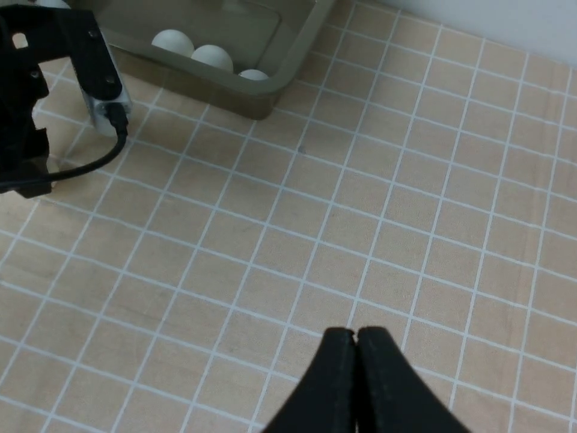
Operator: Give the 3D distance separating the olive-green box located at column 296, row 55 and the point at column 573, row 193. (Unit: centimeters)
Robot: Around 29.0 centimetres.
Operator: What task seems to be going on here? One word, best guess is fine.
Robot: Sorting
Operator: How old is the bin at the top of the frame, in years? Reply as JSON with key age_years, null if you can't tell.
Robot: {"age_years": null}
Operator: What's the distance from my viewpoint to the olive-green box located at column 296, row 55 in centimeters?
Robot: Around 45.1 centimetres.
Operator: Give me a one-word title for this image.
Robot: Workspace
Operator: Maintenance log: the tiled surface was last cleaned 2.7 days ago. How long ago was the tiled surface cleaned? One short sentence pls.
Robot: It was last cleaned 2.7 days ago.
